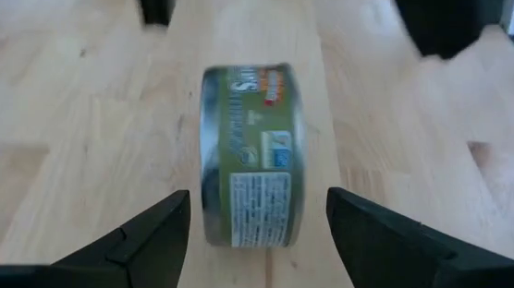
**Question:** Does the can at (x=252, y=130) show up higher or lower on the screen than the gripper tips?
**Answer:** Higher.

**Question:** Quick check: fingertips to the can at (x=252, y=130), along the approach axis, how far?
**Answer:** ~0.4 in.

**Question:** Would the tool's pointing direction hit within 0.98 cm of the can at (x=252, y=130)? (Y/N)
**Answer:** N.

